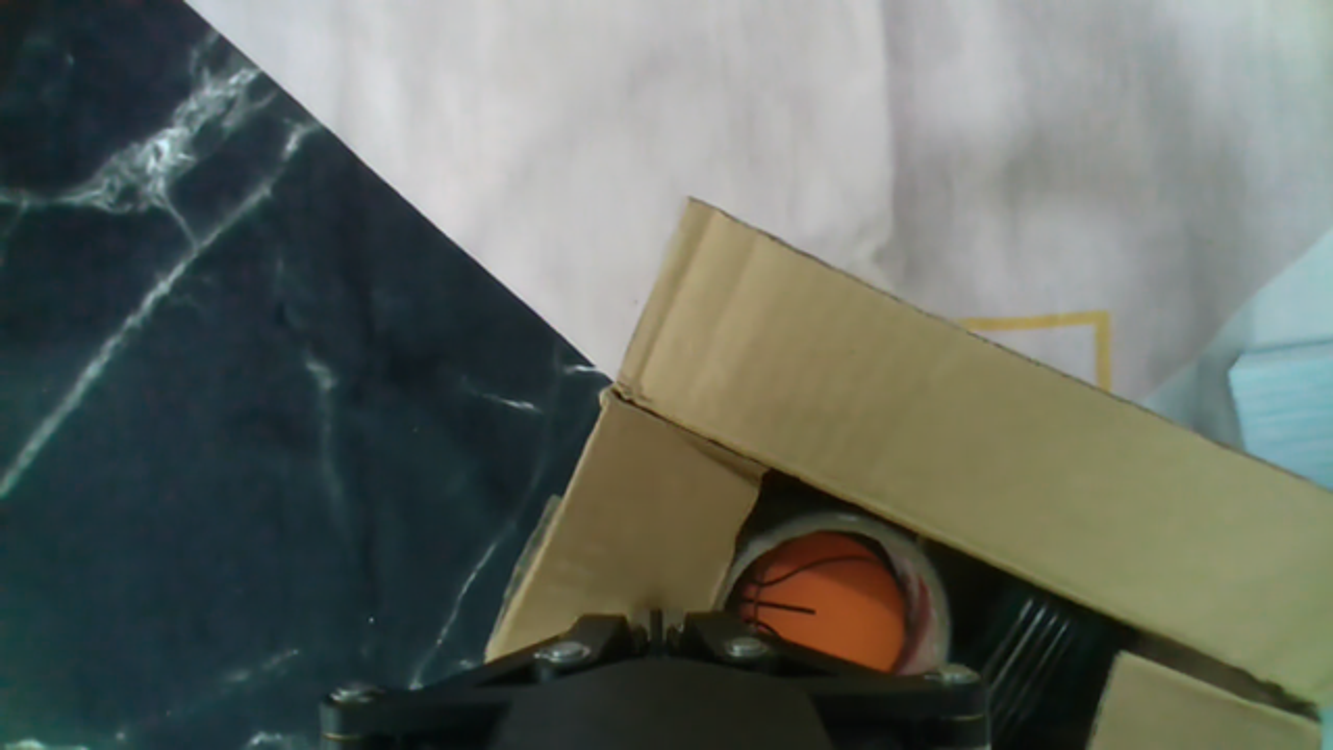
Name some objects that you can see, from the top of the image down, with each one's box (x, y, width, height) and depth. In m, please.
white cloth: [192, 0, 1141, 398]; 0.387 m
open cardboard box: [489, 202, 844, 548]; 0.232 m
light blue face mask: [1229, 344, 104, 144]; 0.253 m
tape roll: [716, 512, 236, 163]; 0.324 m
orange ball: [731, 531, 175, 140]; 0.325 m

